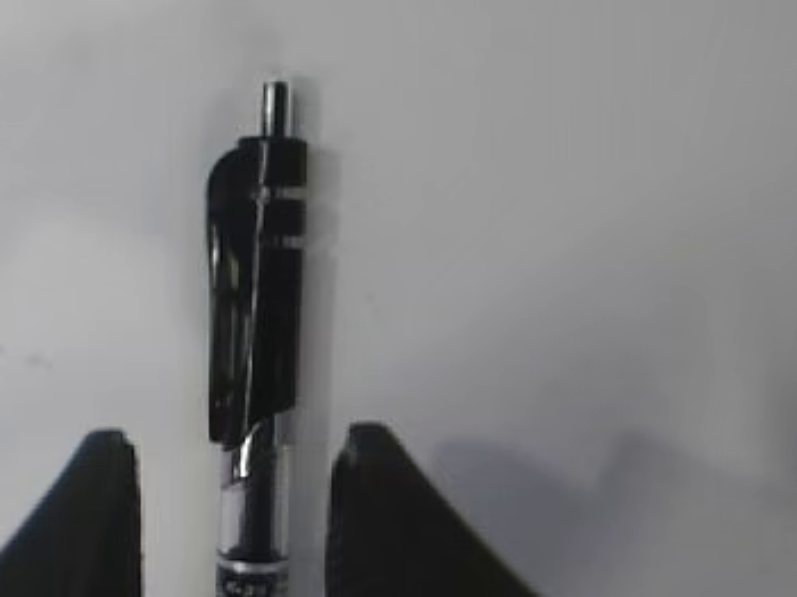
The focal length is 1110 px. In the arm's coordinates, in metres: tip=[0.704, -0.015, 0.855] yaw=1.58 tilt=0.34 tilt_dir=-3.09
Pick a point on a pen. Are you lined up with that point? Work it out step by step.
Pen: at (257, 180)
Going straight down, the gripper lands at: (225, 358)
Offset right in the image: about 0.005 m
Offset up in the image: about 0.028 m
Image right, in the arm's axes = (cos(yaw), sin(yaw)) = (cos(1.58), sin(1.58)) = (-0.009, 1.000)
Image up, in the arm's axes = (-sin(yaw), cos(yaw)) = (-1.000, -0.009)
Move = offset right * image right + offset up * image up = 0.005 * (-0.009, 1.000) + 0.028 * (-1.000, -0.009) = (-0.028, 0.005) m
Target = tip + move = (0.704, -0.015) + (-0.028, 0.005) = (0.676, -0.010) m
Distance to move = sqrt((-0.028)^2 + 0.005^2) = 0.028 m
Lined up (within 0.02 m)? 0.028 >= 0.02, so no
